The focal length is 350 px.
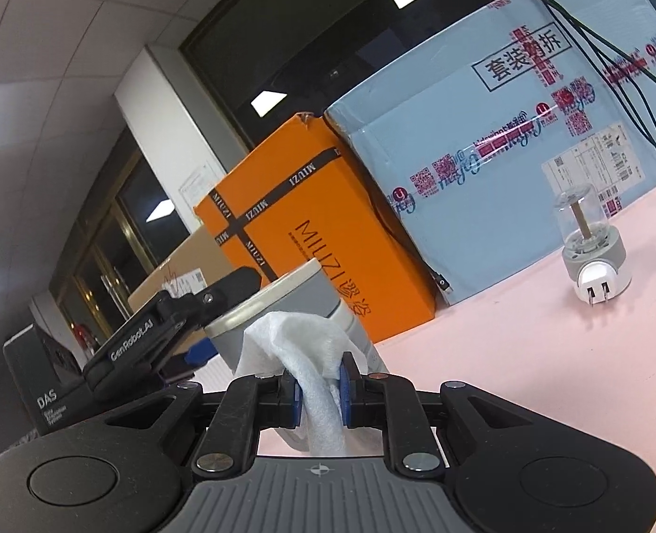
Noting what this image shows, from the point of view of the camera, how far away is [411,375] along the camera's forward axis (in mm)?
332

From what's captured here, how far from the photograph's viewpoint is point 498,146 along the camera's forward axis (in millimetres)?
349

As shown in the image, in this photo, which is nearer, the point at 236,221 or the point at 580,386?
the point at 580,386

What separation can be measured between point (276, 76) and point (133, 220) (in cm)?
198.0

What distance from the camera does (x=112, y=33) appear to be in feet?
5.093

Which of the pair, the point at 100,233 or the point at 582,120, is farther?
the point at 100,233

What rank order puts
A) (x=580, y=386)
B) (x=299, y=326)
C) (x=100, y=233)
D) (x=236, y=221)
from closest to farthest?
(x=299, y=326) → (x=580, y=386) → (x=236, y=221) → (x=100, y=233)

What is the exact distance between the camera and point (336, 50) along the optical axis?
2.163 meters

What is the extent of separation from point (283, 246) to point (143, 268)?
3.253 m

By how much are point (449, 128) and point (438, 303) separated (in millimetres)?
228

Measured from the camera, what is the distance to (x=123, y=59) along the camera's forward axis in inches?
73.03

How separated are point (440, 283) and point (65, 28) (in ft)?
7.500

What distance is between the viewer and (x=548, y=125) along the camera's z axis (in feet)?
1.049

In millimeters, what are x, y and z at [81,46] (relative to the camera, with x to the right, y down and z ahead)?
(-1506, -1390, 1446)

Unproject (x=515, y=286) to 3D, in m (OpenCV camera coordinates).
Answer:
(0.210, 0.021, 0.354)

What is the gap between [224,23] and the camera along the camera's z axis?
2159mm

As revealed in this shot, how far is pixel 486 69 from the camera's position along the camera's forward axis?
32.6 centimetres

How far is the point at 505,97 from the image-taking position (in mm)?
329

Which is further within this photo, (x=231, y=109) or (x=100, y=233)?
(x=100, y=233)

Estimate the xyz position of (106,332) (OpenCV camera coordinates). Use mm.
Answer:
(-2754, 806, 3702)

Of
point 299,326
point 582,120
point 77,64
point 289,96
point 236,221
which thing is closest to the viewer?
point 299,326

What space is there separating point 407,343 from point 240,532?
0.391 m

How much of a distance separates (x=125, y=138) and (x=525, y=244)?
3.334m
